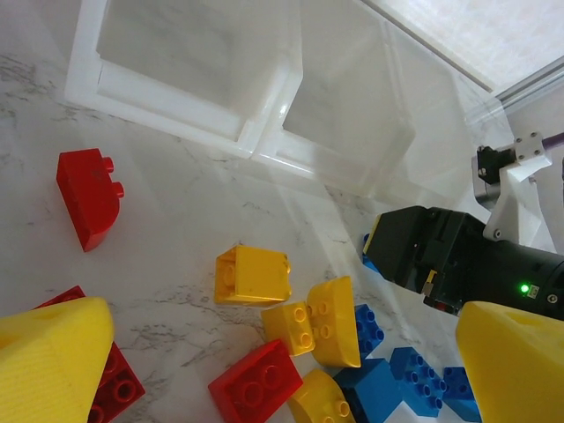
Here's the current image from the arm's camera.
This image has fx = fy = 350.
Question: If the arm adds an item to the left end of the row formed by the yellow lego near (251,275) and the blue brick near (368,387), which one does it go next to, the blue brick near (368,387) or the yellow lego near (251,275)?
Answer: the yellow lego

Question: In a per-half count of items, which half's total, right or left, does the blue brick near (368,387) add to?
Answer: right

